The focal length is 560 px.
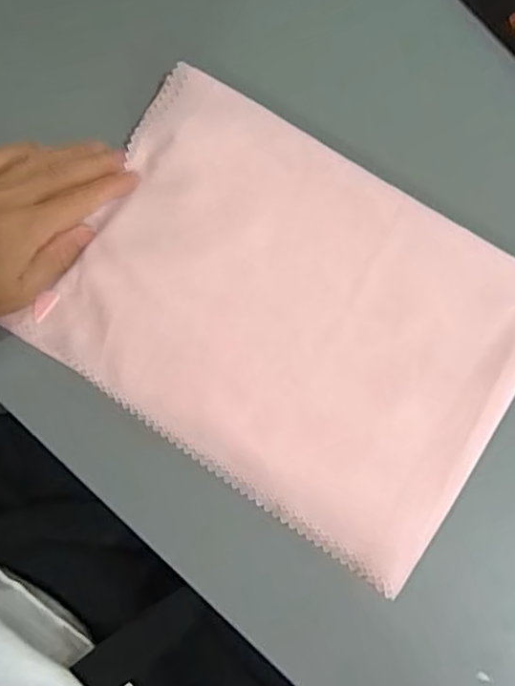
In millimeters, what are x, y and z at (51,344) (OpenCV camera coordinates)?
(-133, 0, 377)

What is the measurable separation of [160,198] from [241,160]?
0.061m

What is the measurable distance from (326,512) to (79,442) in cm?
18.1

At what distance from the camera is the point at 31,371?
40.1 cm

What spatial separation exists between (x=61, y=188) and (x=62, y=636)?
304 millimetres

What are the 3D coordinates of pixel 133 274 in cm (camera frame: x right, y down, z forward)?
(-8.1, -4.7, 37.8)

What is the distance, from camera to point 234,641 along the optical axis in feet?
1.341

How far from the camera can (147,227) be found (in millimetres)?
384

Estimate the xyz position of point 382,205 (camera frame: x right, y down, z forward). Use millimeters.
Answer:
(84, -92, 366)

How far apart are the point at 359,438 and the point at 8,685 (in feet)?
0.849

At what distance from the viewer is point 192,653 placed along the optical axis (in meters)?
0.403

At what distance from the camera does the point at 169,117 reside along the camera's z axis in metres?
0.390

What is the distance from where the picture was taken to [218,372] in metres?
0.372

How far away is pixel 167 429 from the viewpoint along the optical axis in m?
0.369

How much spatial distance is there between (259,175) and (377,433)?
188 millimetres

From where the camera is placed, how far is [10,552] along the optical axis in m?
0.404

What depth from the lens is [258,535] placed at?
1.302 ft
